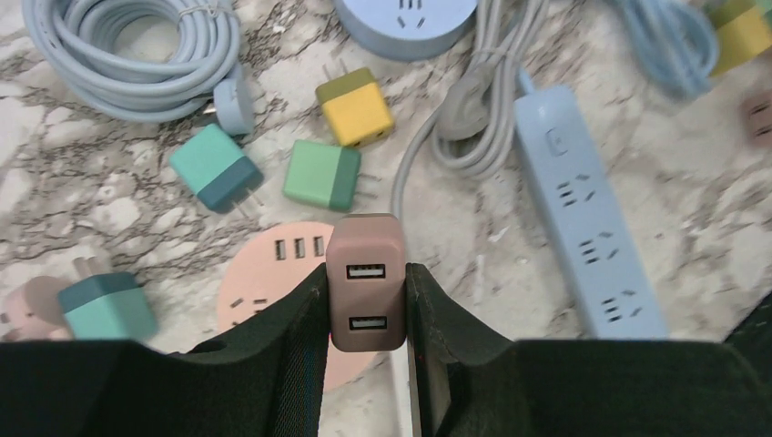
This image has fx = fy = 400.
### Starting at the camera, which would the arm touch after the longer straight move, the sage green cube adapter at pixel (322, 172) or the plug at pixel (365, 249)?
the sage green cube adapter

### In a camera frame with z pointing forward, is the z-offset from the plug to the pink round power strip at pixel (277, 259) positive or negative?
positive

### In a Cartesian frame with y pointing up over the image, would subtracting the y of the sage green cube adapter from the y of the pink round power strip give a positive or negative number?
negative

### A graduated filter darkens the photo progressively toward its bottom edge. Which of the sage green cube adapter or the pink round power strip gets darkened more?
the pink round power strip

